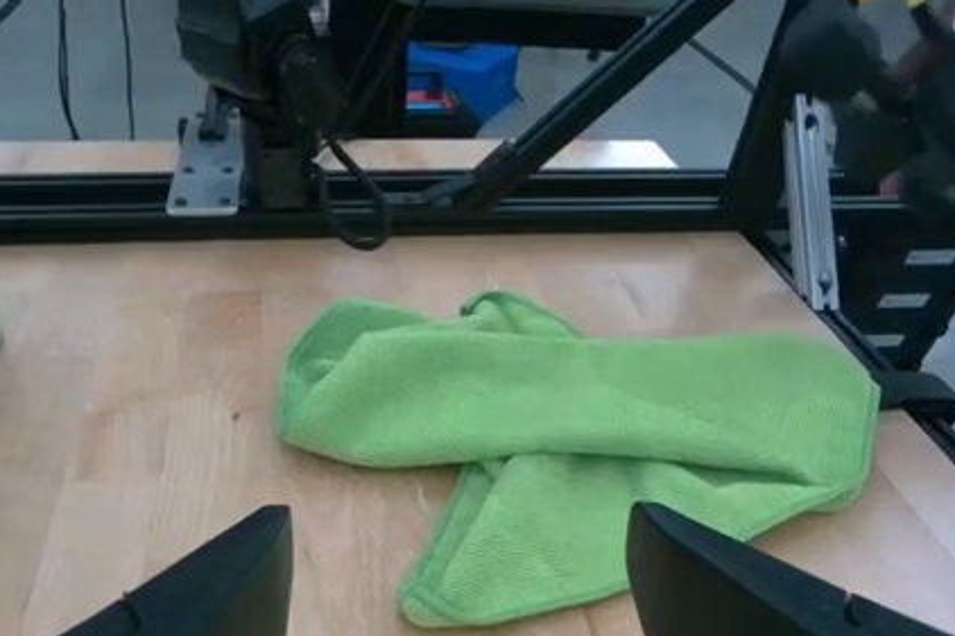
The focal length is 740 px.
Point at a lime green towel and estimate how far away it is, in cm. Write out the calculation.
Position in the image: (716, 426)
Endpoints: (360, 466), (871, 435)
Apparent size = √((871 - 360)² + (466 - 435)²) = 512 px
Actual size ≈ 26.8 cm
Depth = focal length × actual size / apparent size = 740 × 26.8 / 512 = 38.7 cm
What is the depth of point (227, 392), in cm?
41.1
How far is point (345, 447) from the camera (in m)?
0.364
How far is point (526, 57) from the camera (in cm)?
307.8
